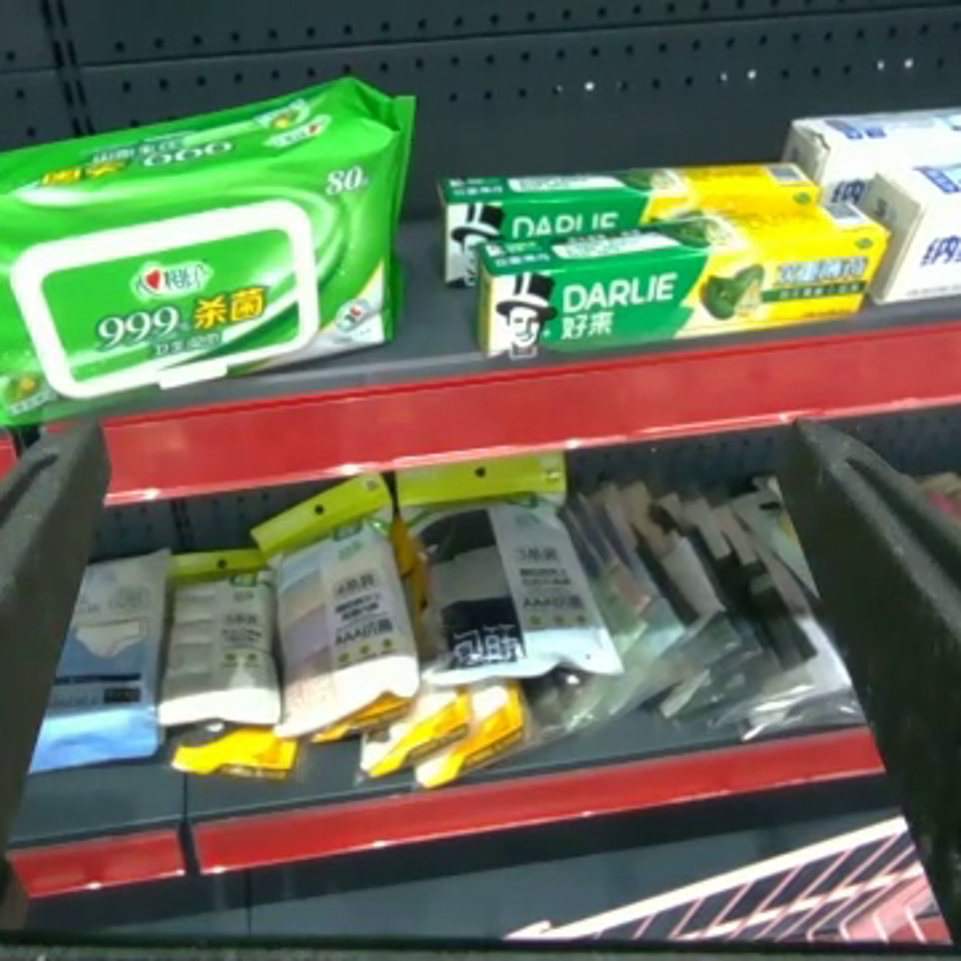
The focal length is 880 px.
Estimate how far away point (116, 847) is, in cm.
69.6
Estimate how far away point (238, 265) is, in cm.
35.7
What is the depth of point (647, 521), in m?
0.927
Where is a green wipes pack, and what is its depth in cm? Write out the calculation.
Position in the image: (156, 254)
Edges: (124, 132), (170, 386)
Size in the image = √((170 - 124)² + (386 - 132)²) = 258 px
True size ≈ 10.7 cm
Depth = focal length × true size / size in the image = 880 × 10.7 / 258 = 36.5 cm
